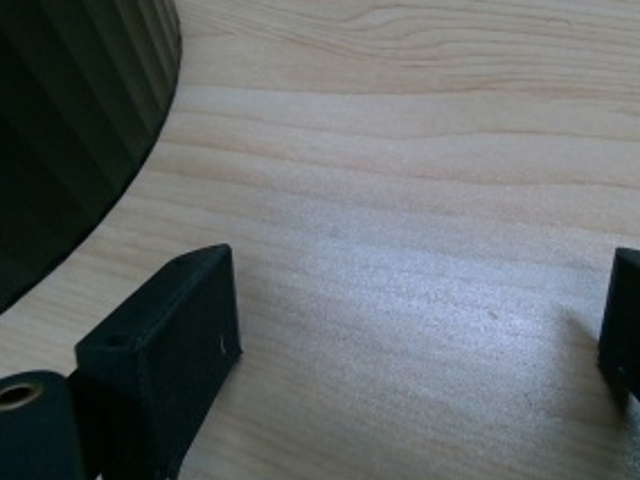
When the surface at (550, 449) and the surface at (560, 129) are compared by camera distance, the farther is the surface at (560, 129).
When the surface at (52, 237) and the surface at (224, 95) are compared by camera distance, the farther is the surface at (224, 95).
In this image, the depth of the surface at (75, 339) is roughly 11.0 cm.
The camera depth at the surface at (409, 332) is 10.2 cm.
Along the camera's viewing axis, the surface at (154, 253) is 11.8 cm out.
